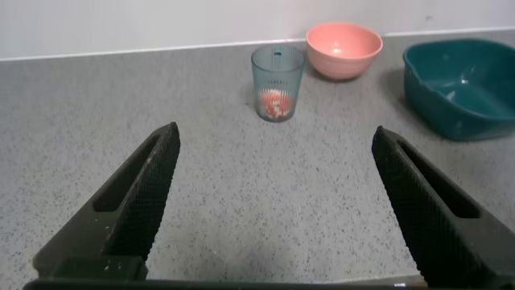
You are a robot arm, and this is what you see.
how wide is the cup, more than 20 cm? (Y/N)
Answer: N
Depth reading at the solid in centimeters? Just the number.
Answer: 43.3
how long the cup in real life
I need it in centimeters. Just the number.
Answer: 13.0
